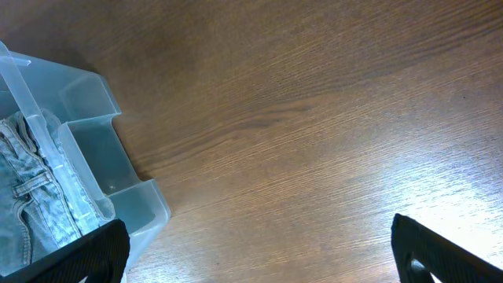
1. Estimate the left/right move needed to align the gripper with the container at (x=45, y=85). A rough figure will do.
left 10 in
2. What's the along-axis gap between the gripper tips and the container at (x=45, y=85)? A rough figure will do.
roughly 9 in
